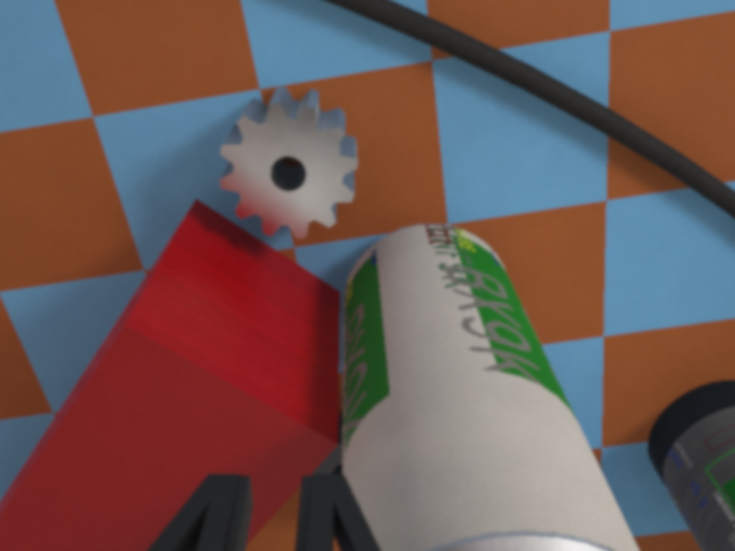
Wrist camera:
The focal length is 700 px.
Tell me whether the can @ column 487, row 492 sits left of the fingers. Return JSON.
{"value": false}
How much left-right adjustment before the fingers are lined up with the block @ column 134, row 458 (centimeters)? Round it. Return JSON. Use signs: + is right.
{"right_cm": -4}
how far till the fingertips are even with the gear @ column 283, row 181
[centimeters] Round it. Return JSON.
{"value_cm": 12}
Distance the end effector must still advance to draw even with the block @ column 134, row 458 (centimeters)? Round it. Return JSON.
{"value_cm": 6}
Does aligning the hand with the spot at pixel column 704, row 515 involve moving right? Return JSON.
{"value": true}
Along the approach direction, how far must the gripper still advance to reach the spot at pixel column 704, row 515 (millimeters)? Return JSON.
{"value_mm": 92}
